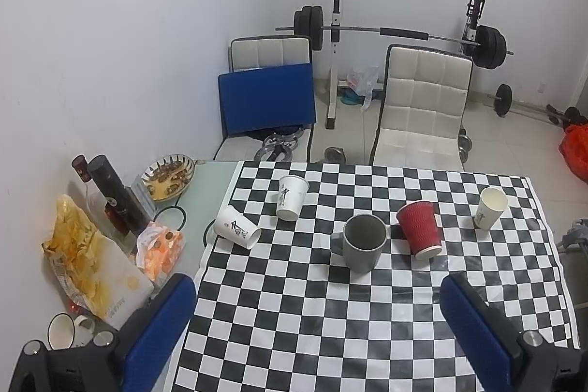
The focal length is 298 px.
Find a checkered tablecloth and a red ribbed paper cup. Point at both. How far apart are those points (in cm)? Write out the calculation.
Checkered tablecloth: pixel (363, 344), depth ≈ 50.0 cm
Red ribbed paper cup: pixel (418, 229), depth ≈ 59.4 cm
Offset across the image ≈ 24.3 cm
Depth offset = 59.4 − 50.0 = 9.4 cm
Straight-line distance = √(offset across the image² + depth offset²) = √(24.3² + 9.4²) = 26.1 cm
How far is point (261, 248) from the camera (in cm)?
65.1
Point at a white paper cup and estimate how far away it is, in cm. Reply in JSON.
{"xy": [490, 208], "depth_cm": 59.9}
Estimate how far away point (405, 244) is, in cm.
64.8
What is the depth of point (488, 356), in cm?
7.3
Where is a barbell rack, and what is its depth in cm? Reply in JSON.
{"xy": [404, 34], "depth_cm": 178.0}
